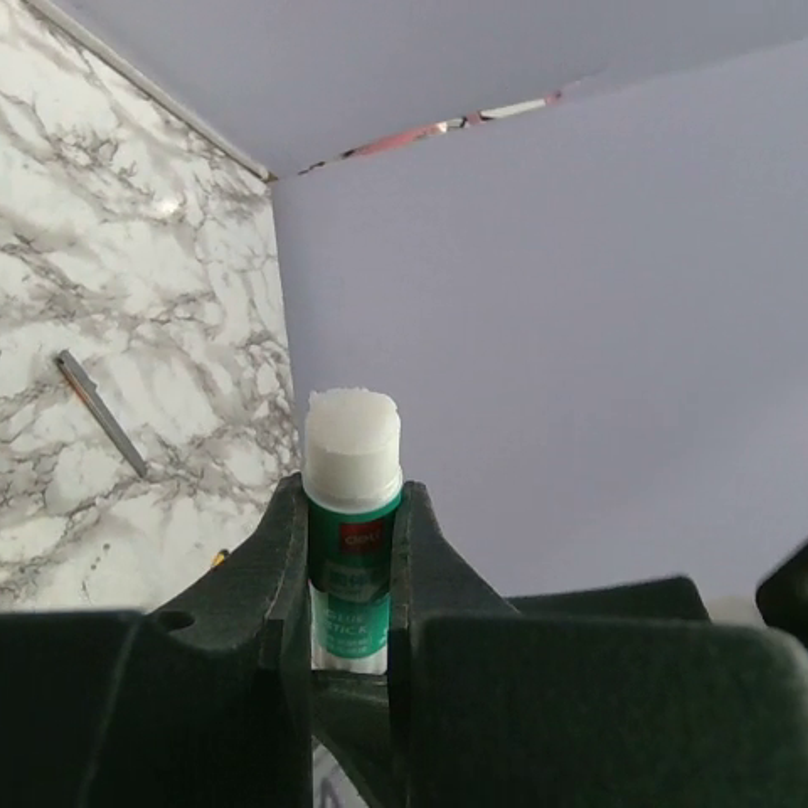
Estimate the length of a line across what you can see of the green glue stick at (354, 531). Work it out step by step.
Real size ≈ 1.4 cm
Edges: (308, 531), (391, 531)
Size in the image = 391 - 308 = 83 px
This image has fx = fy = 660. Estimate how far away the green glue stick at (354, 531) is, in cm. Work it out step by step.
Distance from the camera = focal length · real size / size in the image = 660 · 1.4 / 83 = 11.1 cm
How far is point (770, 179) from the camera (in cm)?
74.9
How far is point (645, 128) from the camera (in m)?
0.795
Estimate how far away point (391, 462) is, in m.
0.121
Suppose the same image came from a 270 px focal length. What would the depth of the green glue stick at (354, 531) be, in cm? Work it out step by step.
Distance from the camera = focal length · real size / size in the image = 270 · 1.4 / 83 = 4.6 cm
